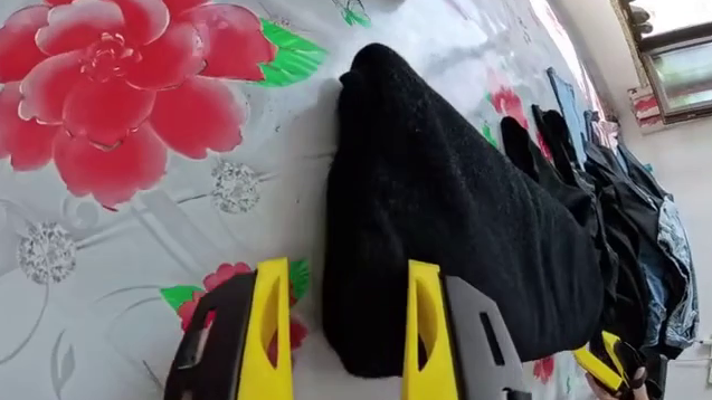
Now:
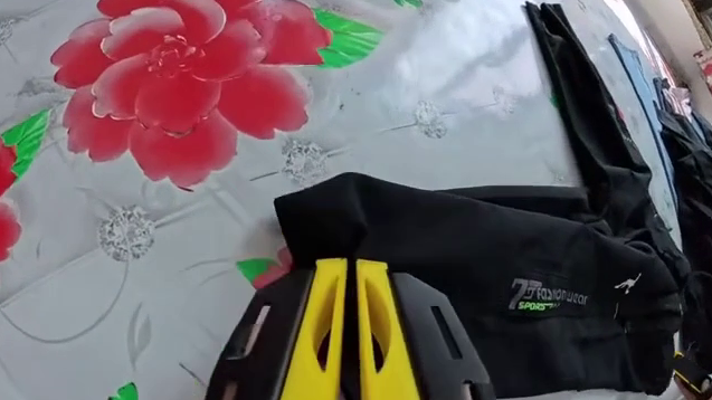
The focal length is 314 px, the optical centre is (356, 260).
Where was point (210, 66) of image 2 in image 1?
[146, 72]
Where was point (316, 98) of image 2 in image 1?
[253, 118]
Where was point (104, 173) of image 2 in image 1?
[25, 184]
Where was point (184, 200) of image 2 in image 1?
[108, 220]
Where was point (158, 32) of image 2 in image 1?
[96, 28]
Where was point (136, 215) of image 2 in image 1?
[57, 233]
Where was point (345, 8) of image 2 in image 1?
[294, 22]
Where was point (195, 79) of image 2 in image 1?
[128, 86]
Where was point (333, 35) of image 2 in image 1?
[278, 50]
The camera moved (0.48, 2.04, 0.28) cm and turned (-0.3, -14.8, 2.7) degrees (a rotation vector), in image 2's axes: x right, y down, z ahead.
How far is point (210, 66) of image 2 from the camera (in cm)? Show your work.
Match in image 1: (146, 72)
Lens distortion: too large to triangulate
Depth by eye ≈ 19.6 cm
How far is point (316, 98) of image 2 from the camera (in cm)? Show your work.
Match in image 1: (253, 118)
Lens distortion: too large to triangulate
Depth by eye ≈ 22.7 cm
